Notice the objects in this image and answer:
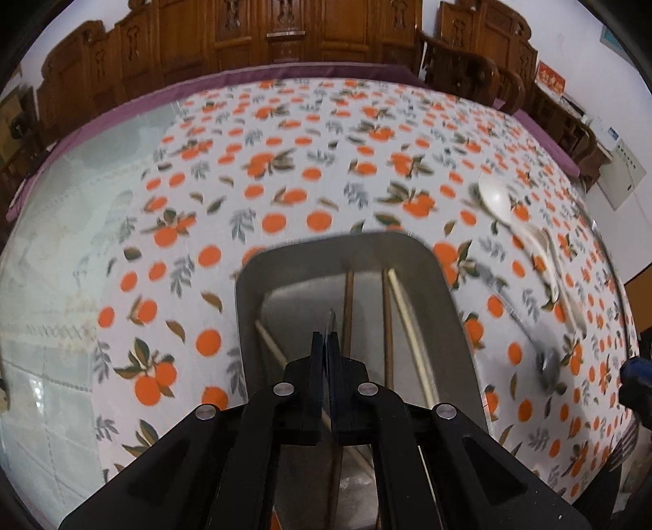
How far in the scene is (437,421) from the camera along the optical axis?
0.202ft

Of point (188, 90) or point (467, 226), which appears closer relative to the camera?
point (467, 226)

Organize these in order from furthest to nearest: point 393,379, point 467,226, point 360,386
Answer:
1. point 467,226
2. point 393,379
3. point 360,386

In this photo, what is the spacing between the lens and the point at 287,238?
8.22 inches

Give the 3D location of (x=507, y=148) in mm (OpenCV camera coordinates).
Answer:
(352, -251, 343)

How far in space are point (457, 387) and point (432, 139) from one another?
335mm

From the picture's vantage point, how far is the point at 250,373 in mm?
127

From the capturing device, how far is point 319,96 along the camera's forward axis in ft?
1.150

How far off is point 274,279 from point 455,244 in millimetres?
172

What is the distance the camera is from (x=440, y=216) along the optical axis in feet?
0.771

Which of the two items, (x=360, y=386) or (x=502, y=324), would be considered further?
(x=502, y=324)

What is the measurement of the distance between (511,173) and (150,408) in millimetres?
537

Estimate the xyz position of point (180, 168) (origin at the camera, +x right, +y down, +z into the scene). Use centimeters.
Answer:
(-17.8, -13.3, 25.0)

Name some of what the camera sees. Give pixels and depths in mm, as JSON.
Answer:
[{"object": "metal tray", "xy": [444, 294], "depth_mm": 144}, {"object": "tablecloth", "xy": [285, 163], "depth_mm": 255}]

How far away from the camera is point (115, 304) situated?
0.170m

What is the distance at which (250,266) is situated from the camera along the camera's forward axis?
0.144m

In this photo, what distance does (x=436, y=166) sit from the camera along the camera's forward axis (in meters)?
0.275

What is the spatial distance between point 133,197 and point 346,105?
0.342 meters
